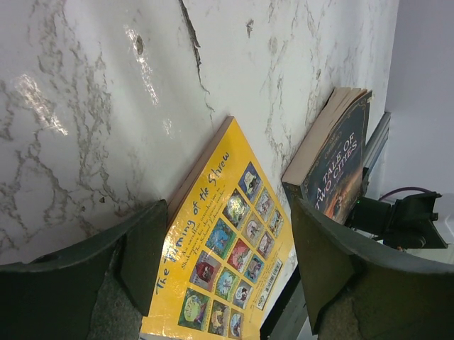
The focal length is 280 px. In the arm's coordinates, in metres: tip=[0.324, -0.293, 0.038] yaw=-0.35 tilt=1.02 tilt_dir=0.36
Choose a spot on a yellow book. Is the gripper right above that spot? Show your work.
Yellow book: at (229, 241)
Where the gripper would land: (198, 195)
Offset right in the image ≈ 0.032 m
Offset up in the image ≈ -0.047 m
Image right, in the arm's axes = (cos(yaw), sin(yaw)) = (cos(-0.35), sin(-0.35)) = (0.939, -0.343)
Image up, in the arm's axes = (-sin(yaw), cos(yaw)) = (0.343, 0.939)
Move = offset right · image right + offset up · image up = 0.032 · (0.939, -0.343) + (-0.047) · (0.343, 0.939) = (0.014, -0.055) m
Goal = tip + move = (0.324, -0.293) + (0.014, -0.055) = (0.338, -0.348) m
Length of the move = √(0.014² + (-0.055)²) = 0.057 m
Lined up (within 0.02 m)? 0.057 ≥ 0.02, so no
